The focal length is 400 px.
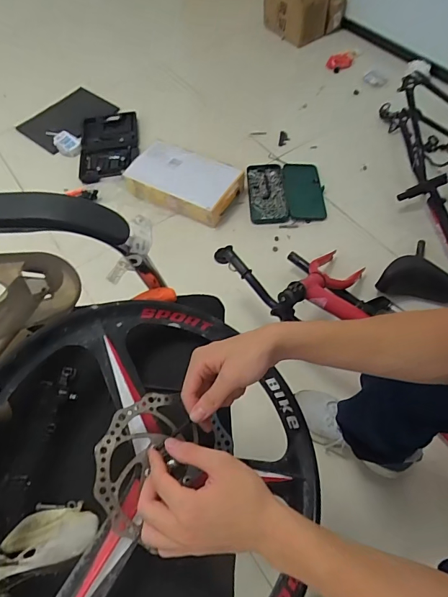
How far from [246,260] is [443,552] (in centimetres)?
81.9

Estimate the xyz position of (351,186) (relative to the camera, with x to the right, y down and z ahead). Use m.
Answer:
(0.435, -0.383, 1.381)

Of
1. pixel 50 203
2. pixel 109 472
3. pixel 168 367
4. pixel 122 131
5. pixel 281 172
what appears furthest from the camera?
pixel 122 131

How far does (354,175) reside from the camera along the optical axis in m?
1.395

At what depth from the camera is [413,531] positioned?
827 millimetres

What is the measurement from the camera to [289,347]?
436mm

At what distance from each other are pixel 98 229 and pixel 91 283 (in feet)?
2.327

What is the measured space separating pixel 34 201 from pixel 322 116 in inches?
53.86

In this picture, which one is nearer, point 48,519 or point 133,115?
point 48,519

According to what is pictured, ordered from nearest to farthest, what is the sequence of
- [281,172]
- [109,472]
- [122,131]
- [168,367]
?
[109,472] < [168,367] < [281,172] < [122,131]

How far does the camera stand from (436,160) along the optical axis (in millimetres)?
1369

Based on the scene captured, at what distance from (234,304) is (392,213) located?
64.9cm

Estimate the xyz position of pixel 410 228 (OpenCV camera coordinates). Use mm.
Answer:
(644, -243, 1396)

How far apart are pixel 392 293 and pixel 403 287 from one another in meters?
0.032

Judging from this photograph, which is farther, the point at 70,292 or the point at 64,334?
the point at 70,292

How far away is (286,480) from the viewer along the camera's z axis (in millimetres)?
514

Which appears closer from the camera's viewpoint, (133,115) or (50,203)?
(50,203)

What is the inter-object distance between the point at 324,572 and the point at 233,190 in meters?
1.097

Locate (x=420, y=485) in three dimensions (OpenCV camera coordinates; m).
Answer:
(0.421, 0.402, 0.865)

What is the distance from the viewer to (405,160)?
141.0 centimetres

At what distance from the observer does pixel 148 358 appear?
54.3 cm

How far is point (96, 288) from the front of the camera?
1162 mm

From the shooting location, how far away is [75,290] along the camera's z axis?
0.563 m
